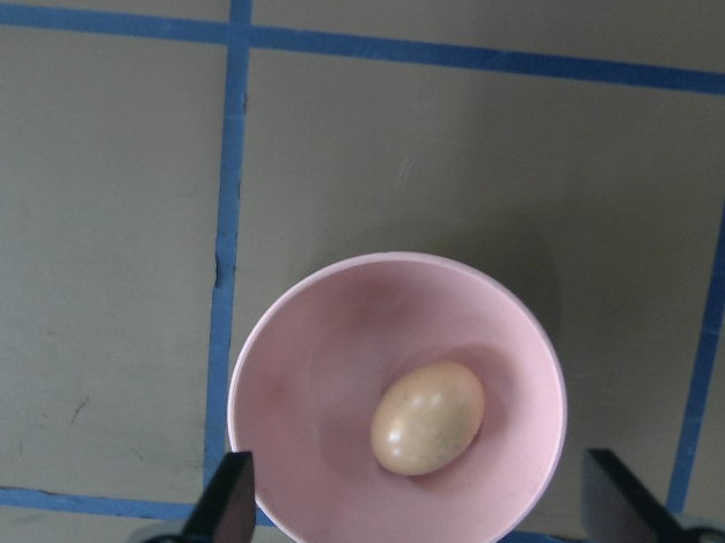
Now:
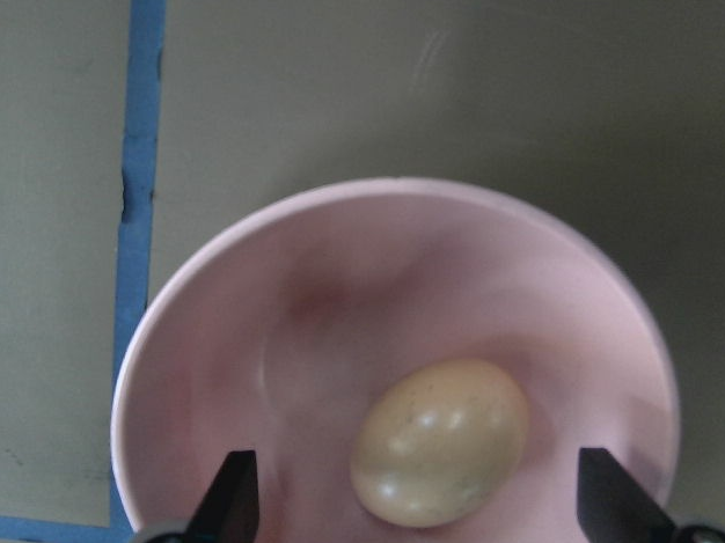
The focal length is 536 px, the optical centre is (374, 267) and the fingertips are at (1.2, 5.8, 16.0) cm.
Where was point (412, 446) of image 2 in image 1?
[408, 419]
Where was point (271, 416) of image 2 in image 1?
[317, 409]
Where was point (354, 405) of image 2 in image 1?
[371, 401]
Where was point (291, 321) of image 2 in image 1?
[326, 346]
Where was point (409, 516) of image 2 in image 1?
[409, 466]
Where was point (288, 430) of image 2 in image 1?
[329, 418]
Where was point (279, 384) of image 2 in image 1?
[321, 388]
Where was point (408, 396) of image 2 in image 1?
[404, 388]
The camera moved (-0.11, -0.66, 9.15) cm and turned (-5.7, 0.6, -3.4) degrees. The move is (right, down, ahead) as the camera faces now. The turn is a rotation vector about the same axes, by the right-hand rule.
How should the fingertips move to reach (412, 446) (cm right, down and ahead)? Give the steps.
Match in image 1: (408, 419)
Lens distortion: small
Corrected for the turn = (408, 419) rotated by (5.7, -0.6, 3.4) degrees = (394, 364)
Shift in y = 364 - 446 = -82 px
Pixels from centre = 364 - 267 = 97 px
Depth = (focal length · move down - pixels from centre · move ahead) / shift = (536 · (-0.66) - 97 · 9.15) / (-82) = (-353.76 - 887.55) / (-82) = -1241.31 / (-82) = 15.1 cm
Right of the camera = (x - centre x) · depth / focal length = (412 - 374) · 15.1 / 536 = 1.1 cm
Down from the camera = (y - centre y) · depth / focal length = (446 - 267) · 15.1 / 536 = 5.0 cm
Offset = (right, down, depth) - fingertips = (1.1, 5.0, 15.1) - (1.2, 5.8, 16.0) = (-0.1, -0.8, -0.9) cm
If I closed now, would that point be between the fingertips? yes
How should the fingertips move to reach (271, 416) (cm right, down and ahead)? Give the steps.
Match in image 1: (317, 409)
Lens distortion: small
Corrected for the turn = (317, 409) rotated by (5.7, -0.6, 3.4) degrees = (306, 350)
Shift in y = 350 - 416 = -66 px
Pixels from centre = 350 - 267 = 83 px
Depth = (focal length · move down - pixels from centre · move ahead) / shift = (536 · (-0.66) - 83 · 9.15) / (-66) = (-353.76 - 759.45) / (-66) = -1113.21 / (-66) = 16.9 cm
Right of the camera = (x - centre x) · depth / focal length = (271 - 374) · 16.9 / 536 = -3.2 cm
Down from the camera = (y - centre y) · depth / focal length = (416 - 267) · 16.9 / 536 = 4.7 cm
Offset = (right, down, depth) - fingertips = (-3.2, 4.7, 16.9) - (1.2, 5.8, 16.0) = (-4.4, -1.1, 0.9) cm
If I closed now, would that point be between the fingertips? maybe
